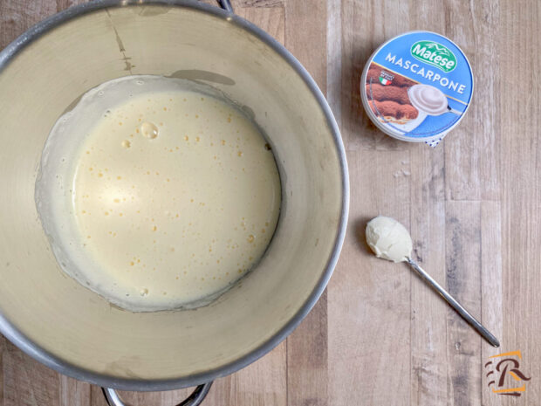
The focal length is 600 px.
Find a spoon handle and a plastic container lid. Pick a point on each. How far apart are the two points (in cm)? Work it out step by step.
Spoon handle: at (455, 304), depth ≈ 51.7 cm
Plastic container lid: at (417, 86), depth ≈ 50.7 cm
Difference across the image ≈ 19.0 cm
Depth difference = 51.7 − 50.7 = 1.0 cm
Total distance = √(difference across the image² + depth difference²) = √(19.0² + 1.0²) = 19.0 cm
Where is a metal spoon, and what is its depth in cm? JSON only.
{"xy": [400, 251], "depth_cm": 50.1}
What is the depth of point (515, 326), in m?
0.530
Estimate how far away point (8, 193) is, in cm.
40.9
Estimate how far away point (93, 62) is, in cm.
40.1
